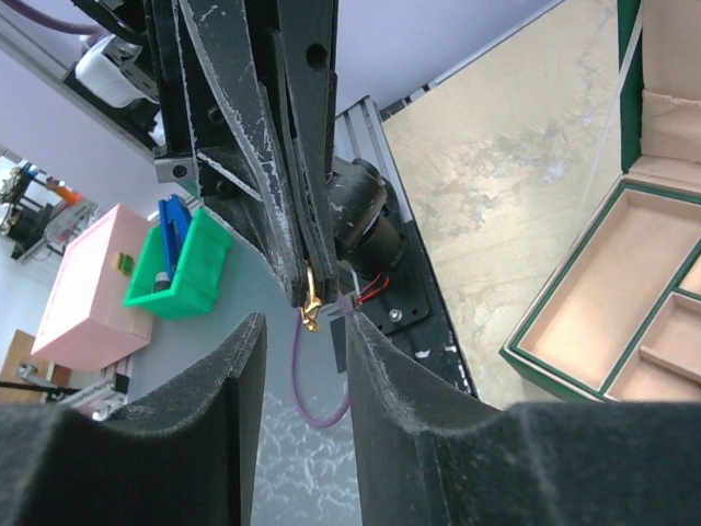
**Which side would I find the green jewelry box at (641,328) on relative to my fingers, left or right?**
Right.

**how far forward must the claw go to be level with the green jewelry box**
About 0.081 meters.

